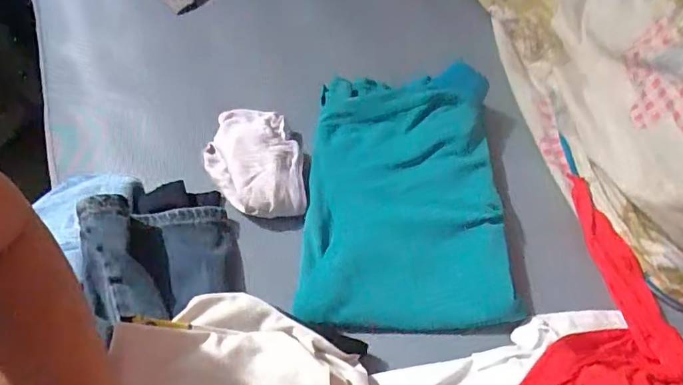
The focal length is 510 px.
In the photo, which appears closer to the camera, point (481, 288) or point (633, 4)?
point (481, 288)

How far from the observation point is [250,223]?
555 mm

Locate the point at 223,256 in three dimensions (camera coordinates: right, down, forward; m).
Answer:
(-0.115, 0.062, 0.497)

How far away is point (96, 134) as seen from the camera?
47.58 inches

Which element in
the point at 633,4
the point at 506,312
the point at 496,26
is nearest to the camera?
the point at 506,312

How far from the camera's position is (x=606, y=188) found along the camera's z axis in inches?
23.73

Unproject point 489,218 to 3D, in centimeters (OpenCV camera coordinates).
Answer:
(15.6, 2.8, 54.0)

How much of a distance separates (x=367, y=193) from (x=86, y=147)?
2.999 feet

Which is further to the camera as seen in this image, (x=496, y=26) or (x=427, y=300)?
(x=496, y=26)

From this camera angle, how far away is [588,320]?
0.521 meters

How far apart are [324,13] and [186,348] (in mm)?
821

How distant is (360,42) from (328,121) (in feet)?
2.099

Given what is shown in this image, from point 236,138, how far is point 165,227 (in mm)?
136

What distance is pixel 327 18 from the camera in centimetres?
107.3

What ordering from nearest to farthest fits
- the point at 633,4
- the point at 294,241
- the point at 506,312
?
the point at 506,312
the point at 294,241
the point at 633,4

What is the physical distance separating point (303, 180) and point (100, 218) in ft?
0.705

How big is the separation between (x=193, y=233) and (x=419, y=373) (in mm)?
255

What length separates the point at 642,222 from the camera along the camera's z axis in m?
0.574

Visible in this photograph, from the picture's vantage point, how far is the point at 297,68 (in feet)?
4.471

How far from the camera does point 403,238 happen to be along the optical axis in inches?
21.19

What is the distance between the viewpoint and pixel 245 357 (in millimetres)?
415

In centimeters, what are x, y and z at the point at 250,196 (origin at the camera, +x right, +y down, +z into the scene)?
(-9.5, 0.5, 53.4)

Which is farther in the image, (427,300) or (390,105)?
(390,105)
